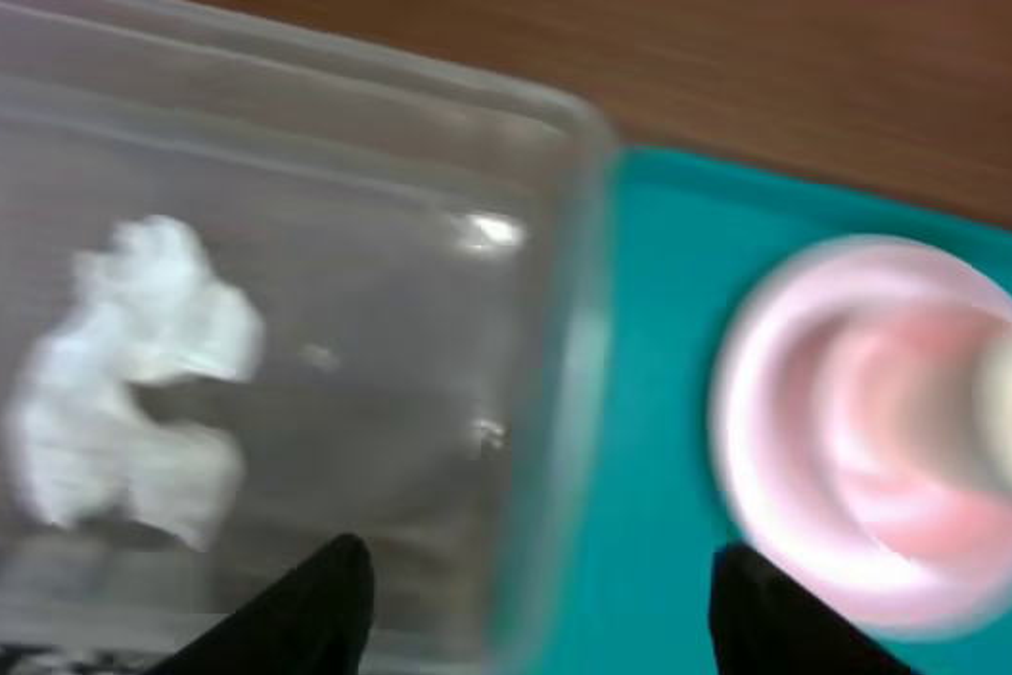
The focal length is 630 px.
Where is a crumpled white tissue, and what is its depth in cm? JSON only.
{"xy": [131, 374], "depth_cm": 24.4}
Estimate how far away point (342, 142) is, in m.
0.280
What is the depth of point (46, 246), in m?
0.268
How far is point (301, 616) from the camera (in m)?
0.069
